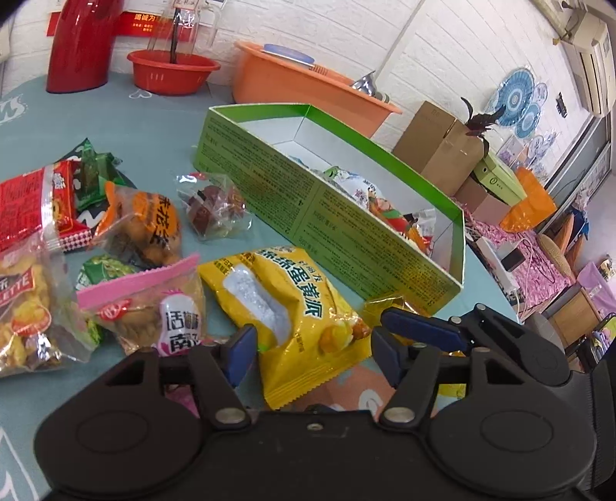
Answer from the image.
farther of the green box near [319, 204] and the pink-topped bag near [153, 304]: green box
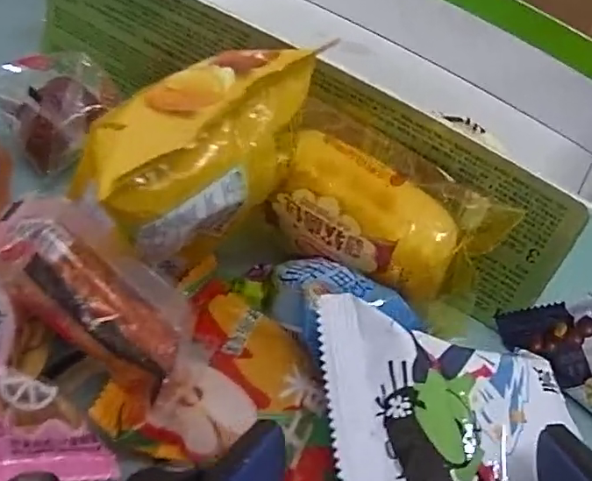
farther of the open green box near [582, 100] and the yellow bun packet near [361, 208]: open green box
